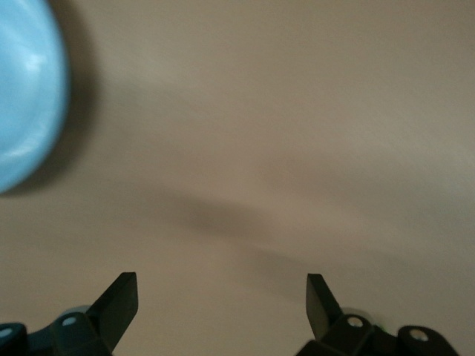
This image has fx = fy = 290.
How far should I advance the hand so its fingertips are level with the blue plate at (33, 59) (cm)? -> 6.7cm.
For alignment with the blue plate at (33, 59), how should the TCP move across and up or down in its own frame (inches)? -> 5.8in left, 5.9in up.
